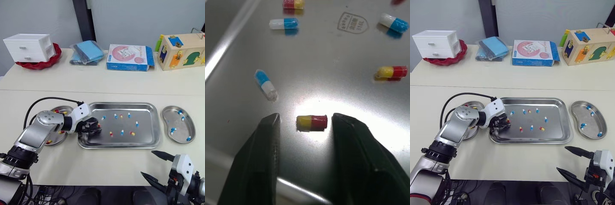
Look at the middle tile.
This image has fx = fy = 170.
**Need the red-yellow capsule seen at column 312, row 122's length.
Options: 19mm | 35mm**
19mm

